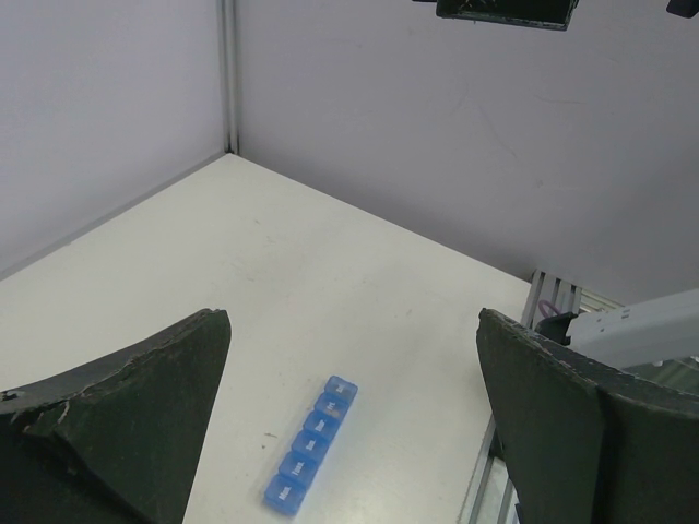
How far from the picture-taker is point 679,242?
684mm

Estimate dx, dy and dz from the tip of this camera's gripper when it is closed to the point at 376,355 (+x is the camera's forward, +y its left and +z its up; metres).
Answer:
(0.475, -0.038, -0.112)

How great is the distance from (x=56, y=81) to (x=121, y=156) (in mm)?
166

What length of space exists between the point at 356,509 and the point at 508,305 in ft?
1.41

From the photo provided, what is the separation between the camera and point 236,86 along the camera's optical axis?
0.91 metres

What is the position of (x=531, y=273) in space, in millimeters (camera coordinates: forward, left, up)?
(839, -357, -14)

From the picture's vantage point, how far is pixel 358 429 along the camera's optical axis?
53.9cm

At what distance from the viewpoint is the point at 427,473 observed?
51.0cm

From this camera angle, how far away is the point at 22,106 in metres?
0.58

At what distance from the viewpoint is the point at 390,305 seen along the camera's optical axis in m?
0.70

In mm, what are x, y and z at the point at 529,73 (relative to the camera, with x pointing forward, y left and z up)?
(651, -275, 295)

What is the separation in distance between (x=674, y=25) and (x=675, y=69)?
0.179ft

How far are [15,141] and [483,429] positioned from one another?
74.9 cm

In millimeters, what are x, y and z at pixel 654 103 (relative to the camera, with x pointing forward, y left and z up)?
(598, -431, 231)

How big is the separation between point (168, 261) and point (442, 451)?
0.51 meters

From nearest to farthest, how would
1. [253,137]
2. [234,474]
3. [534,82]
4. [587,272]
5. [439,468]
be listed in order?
[234,474], [439,468], [534,82], [587,272], [253,137]

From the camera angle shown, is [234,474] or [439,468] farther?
[439,468]

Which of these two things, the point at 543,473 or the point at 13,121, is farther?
the point at 13,121

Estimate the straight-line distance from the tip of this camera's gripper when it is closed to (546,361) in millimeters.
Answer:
70

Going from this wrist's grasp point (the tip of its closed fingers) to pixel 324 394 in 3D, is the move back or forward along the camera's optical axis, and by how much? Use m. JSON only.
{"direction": "forward", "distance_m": 0.395}

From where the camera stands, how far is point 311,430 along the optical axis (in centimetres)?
50.5

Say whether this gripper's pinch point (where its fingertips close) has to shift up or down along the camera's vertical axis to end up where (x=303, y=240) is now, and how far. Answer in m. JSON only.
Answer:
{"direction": "up", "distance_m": 0.065}

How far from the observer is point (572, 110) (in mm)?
650

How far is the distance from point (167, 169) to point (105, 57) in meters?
0.25

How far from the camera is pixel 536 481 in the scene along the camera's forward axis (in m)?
0.10

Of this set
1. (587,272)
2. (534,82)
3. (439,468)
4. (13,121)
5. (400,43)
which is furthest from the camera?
(587,272)

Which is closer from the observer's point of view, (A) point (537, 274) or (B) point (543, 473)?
(B) point (543, 473)
